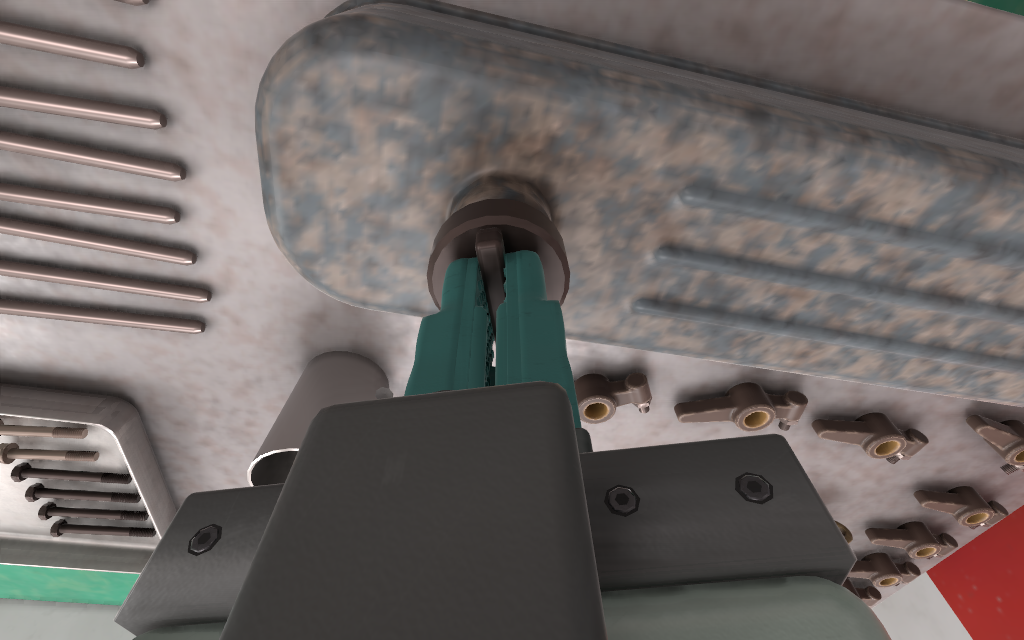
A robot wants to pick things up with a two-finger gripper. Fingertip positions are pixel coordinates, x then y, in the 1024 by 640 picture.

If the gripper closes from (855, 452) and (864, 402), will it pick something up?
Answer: Yes

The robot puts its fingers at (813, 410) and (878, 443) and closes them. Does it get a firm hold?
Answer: Yes

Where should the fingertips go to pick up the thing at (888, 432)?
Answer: [[856, 448], [863, 407]]

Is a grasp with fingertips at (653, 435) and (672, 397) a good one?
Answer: No

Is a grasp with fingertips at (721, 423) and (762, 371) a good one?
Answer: Yes

